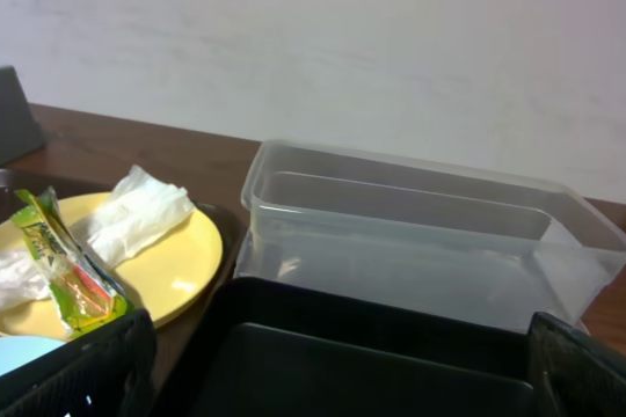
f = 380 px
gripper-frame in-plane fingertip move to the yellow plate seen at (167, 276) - Left by 146 millimeters, down by 117 millimeters
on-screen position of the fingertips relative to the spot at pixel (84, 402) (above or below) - Above
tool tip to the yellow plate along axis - 196 millimeters
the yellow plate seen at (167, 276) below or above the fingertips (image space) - Above
